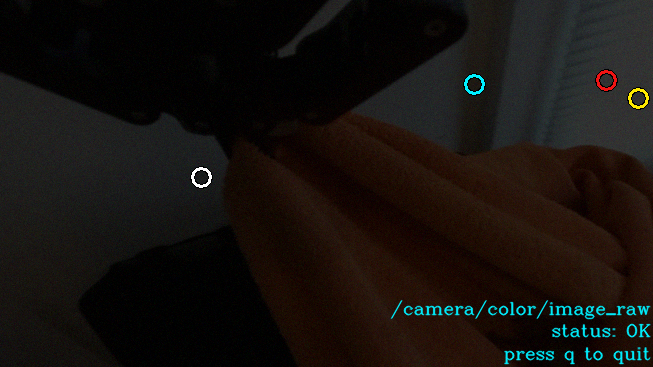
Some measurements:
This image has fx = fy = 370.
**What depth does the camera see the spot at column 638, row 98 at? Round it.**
Roughly 27 inches

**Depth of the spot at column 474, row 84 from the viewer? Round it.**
Roughly 25 inches

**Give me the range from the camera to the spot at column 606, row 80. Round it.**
Roughly 25 inches

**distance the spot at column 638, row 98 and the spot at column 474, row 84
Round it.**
Roughly 13 inches

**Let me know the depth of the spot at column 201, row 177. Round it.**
Roughly 27 inches

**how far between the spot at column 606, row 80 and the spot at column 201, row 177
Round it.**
Roughly 28 inches

